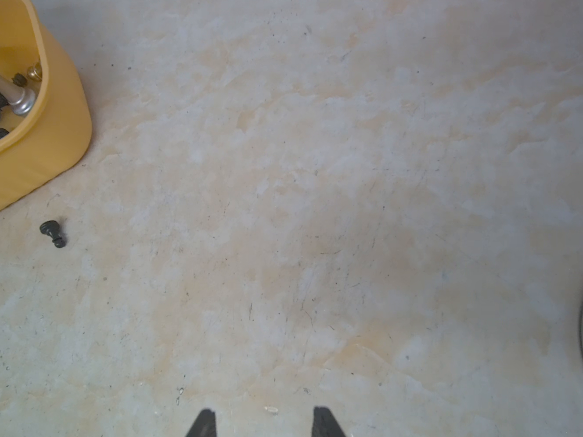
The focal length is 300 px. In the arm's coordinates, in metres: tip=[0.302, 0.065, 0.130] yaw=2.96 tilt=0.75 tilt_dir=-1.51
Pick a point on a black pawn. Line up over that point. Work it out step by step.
Black pawn: at (49, 227)
Spot straight below the gripper: (304, 363)
Offset right in the picture ~ -0.228 m
Offset up in the picture ~ 0.103 m
Picture right, in the arm's axes = (cos(yaw), sin(yaw)) = (cos(2.96), sin(2.96)) = (-0.984, 0.181)
Picture up, in the arm's axes = (-sin(yaw), cos(yaw)) = (-0.181, -0.984)
Move = offset right * picture right + offset up * picture up = -0.228 * (-0.984, 0.181) + 0.103 * (-0.181, -0.984) = (0.206, -0.143) m
Goal = tip + move = (0.302, 0.065) + (0.206, -0.143) = (0.508, -0.078) m
Distance to move = sqrt(0.206**2 + (-0.143)**2) = 0.251 m
Lined up to begin with (within 0.02 m)? 0.251 >= 0.02, so no
